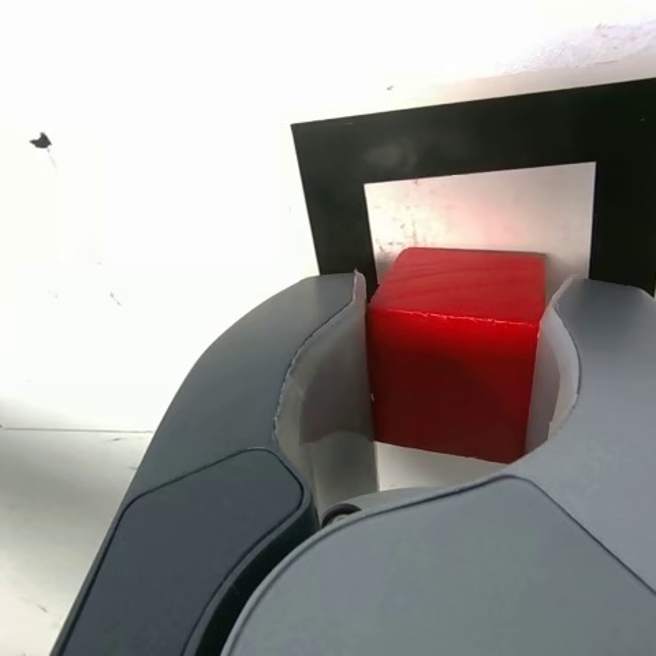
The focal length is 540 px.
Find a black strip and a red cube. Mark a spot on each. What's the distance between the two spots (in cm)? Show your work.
Black strip: at (618, 126), depth: about 13.2 cm
Red cube: at (454, 315), depth: about 11.6 cm
Gap in the image plane: about 6.4 cm
Depth gap = 13.2 - 11.6 = 1.6 cm
Distance = sqrt(gap in the image plane^2 + depth gap^2) = sqrt(6.4^2 + 1.6^2) = 6.6 cm
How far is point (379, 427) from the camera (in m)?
0.136
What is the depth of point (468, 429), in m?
0.127
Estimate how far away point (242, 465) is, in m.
0.074
